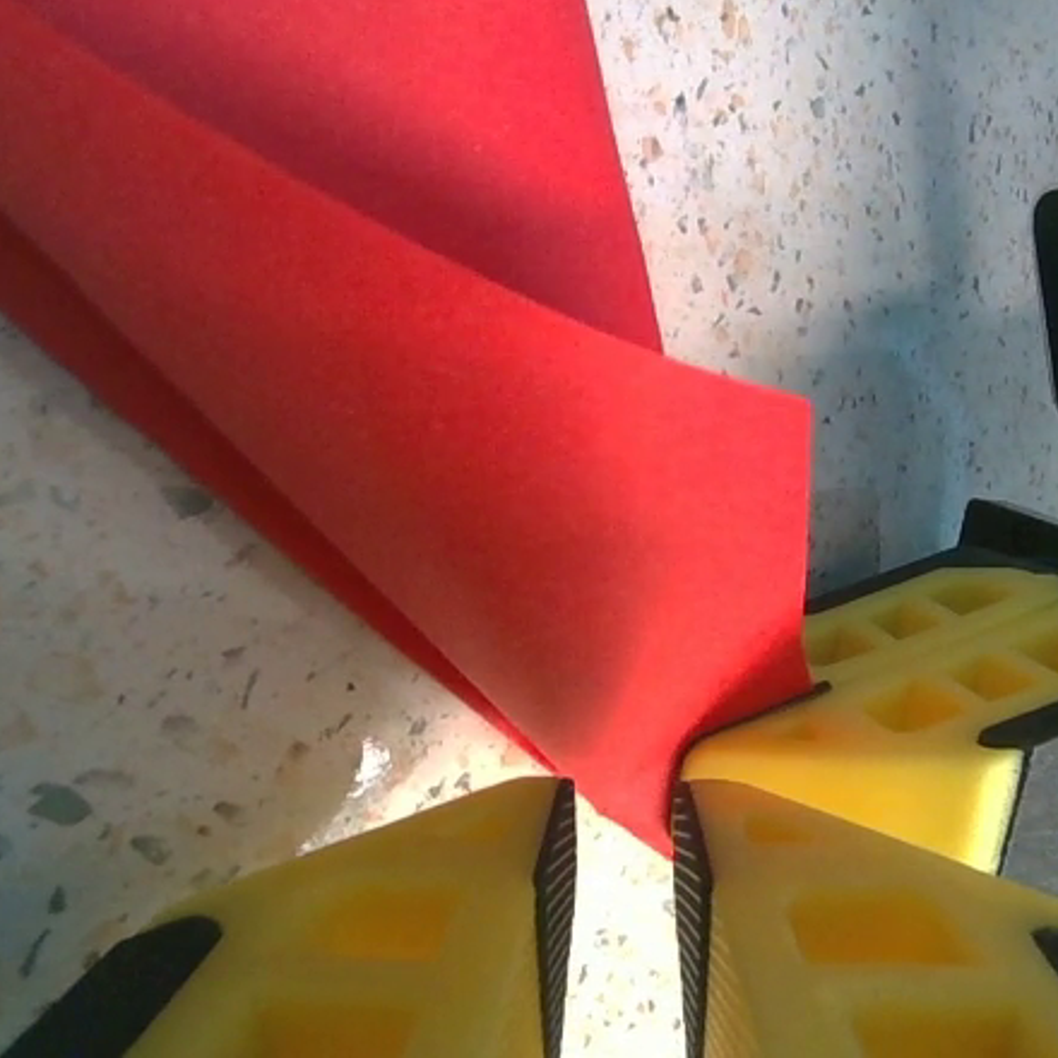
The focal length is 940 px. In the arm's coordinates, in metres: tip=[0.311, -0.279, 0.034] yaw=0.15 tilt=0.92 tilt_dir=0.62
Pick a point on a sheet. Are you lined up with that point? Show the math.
Sheet: pixel (446, 388)
Going straight down, the gripper lands at: (472, 760)
Offset right in the image ≈ -0.017 m
Offset up in the image ≈ 0.043 m
Image right, in the arm's axes = (cos(yaw), sin(yaw)) = (cos(0.15), sin(0.15)) = (0.989, 0.149)
Image up, in the arm's axes = (-sin(yaw), cos(yaw)) = (-0.149, 0.989)
Move = offset right · image right + offset up · image up = -0.017 · (0.989, 0.149) + 0.043 · (-0.149, 0.989) = (-0.023, 0.040) m
Goal = tip + move = (0.311, -0.279) + (-0.023, 0.040) = (0.288, -0.239) m
Length of the move = √((-0.023)² + 0.040²) = 0.046 m
Lined up (within 0.02 m)? 0.046 ≥ 0.02, so no
